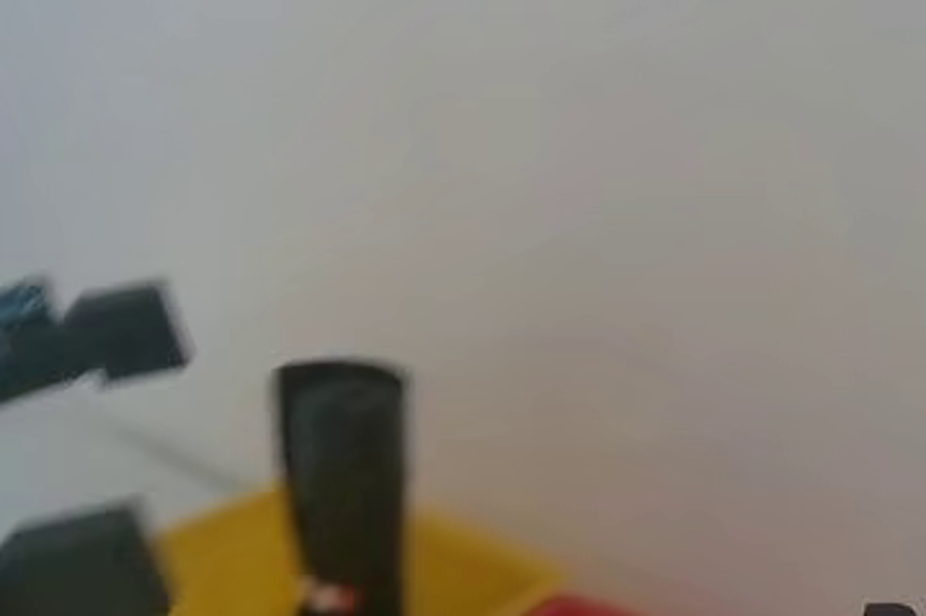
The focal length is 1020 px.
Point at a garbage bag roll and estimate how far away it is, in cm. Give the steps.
Pixel: (346, 509)
Endpoints: (295, 539), (403, 539)
Span in pixels = 403 - 295 = 108 px
Real span ≈ 4.4 cm
Depth = focal length * real span / span in pixels = 1020 * 4.4 / 108 = 41.6 cm
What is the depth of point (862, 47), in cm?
35.5
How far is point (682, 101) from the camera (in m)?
0.404
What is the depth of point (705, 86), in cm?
39.6
